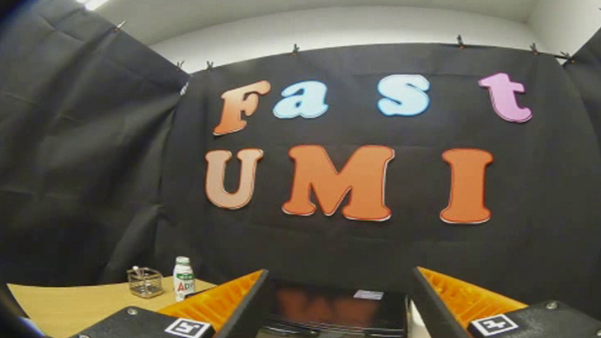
Query: Report the depth value at the small white bottle seen at (x=183, y=279). Measure in millimetres. Roughly is fine. Answer in JSON.
Result: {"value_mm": 584}
Query: delta depth the spot at (x=157, y=21) vs the spot at (x=265, y=115) (millimetres)? Roughly is fine. Answer in JSON.
Result: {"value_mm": 1166}
Query: What distance is the spot at (x=209, y=50) from the camera at (millimetres)? Roughly is fine. Answer in JSON.
Result: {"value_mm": 2306}
